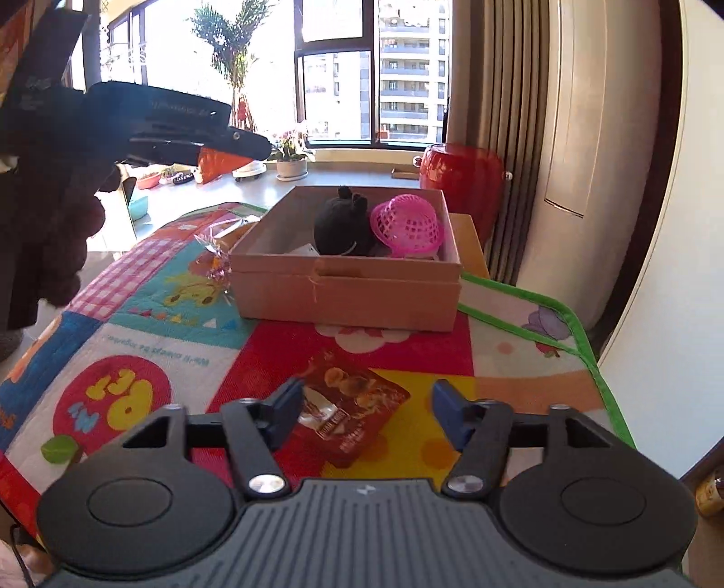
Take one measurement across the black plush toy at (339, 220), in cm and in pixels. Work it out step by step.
Real size ≈ 6.1 cm
Edges: (315, 220), (369, 221)
Size in the image = sqrt((369 - 315)^2 + (221 - 220)^2) = 54 px
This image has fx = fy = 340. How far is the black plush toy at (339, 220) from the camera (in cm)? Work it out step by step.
Depth = focal length * real size / size in the image = 340 * 6.1 / 54 = 38.4 cm
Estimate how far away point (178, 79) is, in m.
2.528
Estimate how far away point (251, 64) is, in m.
2.241
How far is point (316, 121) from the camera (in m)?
2.700
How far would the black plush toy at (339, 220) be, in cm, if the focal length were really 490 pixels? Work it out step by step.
Depth = focal length * real size / size in the image = 490 * 6.1 / 54 = 55.4 cm
